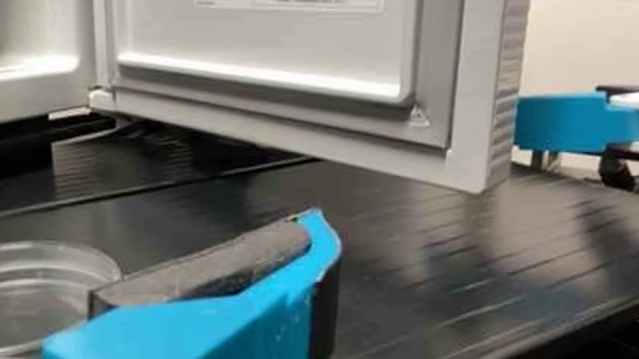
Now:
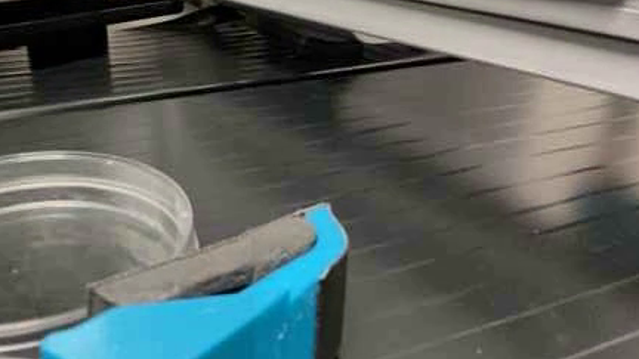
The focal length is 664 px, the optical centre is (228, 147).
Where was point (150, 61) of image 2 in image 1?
[88, 170]
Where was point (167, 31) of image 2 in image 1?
[102, 145]
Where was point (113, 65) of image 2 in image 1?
[57, 176]
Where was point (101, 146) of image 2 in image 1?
[54, 238]
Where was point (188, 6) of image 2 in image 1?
[120, 123]
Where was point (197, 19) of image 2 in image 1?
[127, 133]
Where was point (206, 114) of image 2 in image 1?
[135, 210]
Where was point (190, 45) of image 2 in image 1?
[121, 155]
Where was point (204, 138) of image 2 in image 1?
[134, 228]
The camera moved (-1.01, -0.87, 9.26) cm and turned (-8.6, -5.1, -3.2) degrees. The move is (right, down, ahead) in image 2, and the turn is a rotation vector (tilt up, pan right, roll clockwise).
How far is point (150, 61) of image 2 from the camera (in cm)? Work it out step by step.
Same point in image 1: (88, 170)
Lens distortion: small
With the camera's turn undone = (88, 170) rotated by (8.6, 5.1, 3.2) degrees = (150, 64)
Shift in y = 64 - 61 = 3 px, too small to triangulate
Depth ≈ 40.9 cm
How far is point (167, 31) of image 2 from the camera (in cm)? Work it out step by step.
Same point in image 1: (102, 145)
Lens distortion: small
With the camera's turn undone = (102, 145) rotated by (8.6, 5.1, 3.2) degrees = (164, 40)
Shift in y = 40 - 31 = 9 px, too small to triangulate
Depth ≈ 48.5 cm
